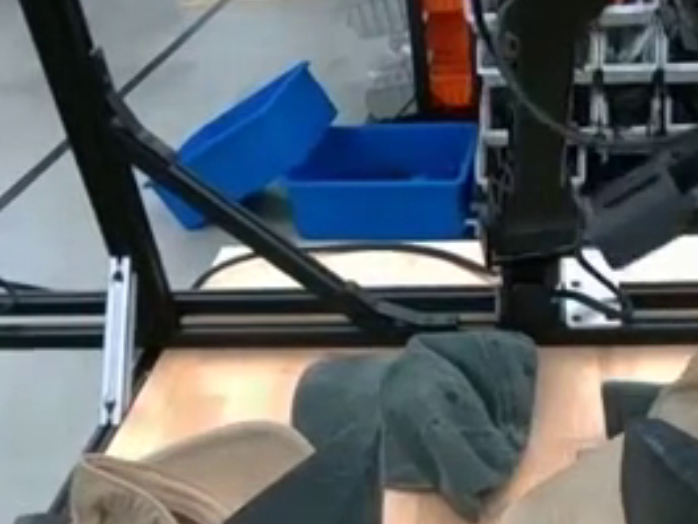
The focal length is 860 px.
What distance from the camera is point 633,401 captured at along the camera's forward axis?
618mm

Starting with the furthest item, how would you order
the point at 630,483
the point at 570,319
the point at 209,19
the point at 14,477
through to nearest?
the point at 209,19, the point at 14,477, the point at 570,319, the point at 630,483

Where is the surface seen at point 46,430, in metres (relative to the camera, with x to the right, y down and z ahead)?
(-0.695, 0.392, 2.006)

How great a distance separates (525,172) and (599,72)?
1.69 metres

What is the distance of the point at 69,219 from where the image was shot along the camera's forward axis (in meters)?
2.79

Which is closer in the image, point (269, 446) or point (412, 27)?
point (269, 446)

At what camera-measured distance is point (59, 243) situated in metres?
2.66

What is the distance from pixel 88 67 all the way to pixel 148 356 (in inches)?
11.15

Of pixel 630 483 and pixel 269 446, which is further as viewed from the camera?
pixel 269 446

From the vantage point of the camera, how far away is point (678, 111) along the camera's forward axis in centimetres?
223.4

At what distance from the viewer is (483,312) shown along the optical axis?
80.8 centimetres

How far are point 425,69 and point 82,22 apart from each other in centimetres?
220.0

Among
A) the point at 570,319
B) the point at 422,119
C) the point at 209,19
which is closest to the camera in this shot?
the point at 570,319

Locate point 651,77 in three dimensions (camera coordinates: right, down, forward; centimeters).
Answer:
(78.9, -47.8, 217.5)

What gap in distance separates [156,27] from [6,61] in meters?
0.71

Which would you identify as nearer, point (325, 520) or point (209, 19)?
point (325, 520)

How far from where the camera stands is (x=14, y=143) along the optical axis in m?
3.35

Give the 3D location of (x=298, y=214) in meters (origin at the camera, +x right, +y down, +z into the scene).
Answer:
(-0.134, -0.130, 2.421)

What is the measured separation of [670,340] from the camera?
2.410 feet

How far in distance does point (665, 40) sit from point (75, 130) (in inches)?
71.04

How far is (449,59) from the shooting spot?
2763mm

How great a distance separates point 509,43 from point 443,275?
36.8cm

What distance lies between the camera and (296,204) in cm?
240.6
